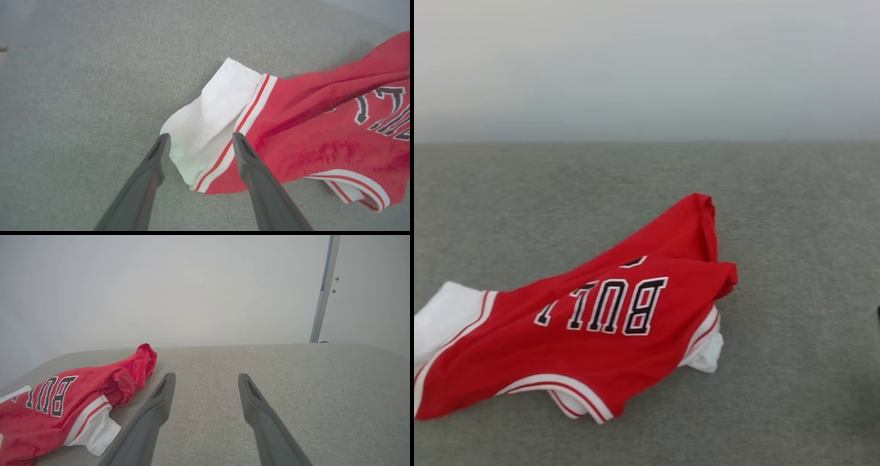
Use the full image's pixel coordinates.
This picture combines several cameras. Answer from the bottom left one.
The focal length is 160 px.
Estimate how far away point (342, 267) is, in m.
0.490
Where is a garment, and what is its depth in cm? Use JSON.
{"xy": [64, 401], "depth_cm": 21.3}
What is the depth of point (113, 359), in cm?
44.7
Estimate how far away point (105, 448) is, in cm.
21.2
